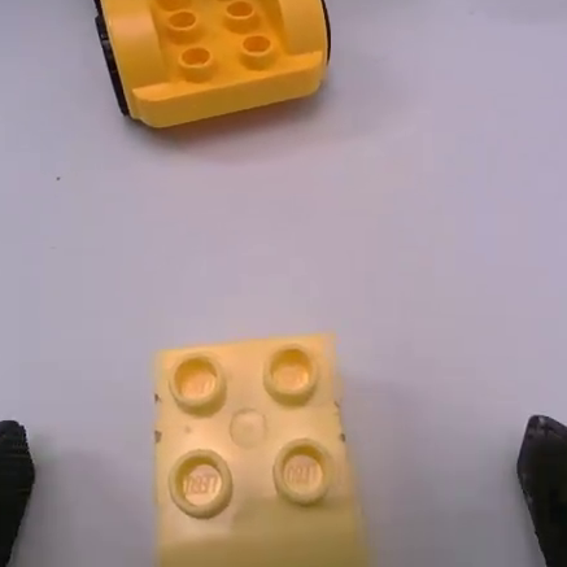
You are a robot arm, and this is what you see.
To get my fingers lined up with the paler four-stud block at column 249, row 502, which way and how far do I move sideways?
0.4 cm to the left.
how far sideways is the pale yellow block at column 247, row 463 from the tool tip
0.4 cm to the left.
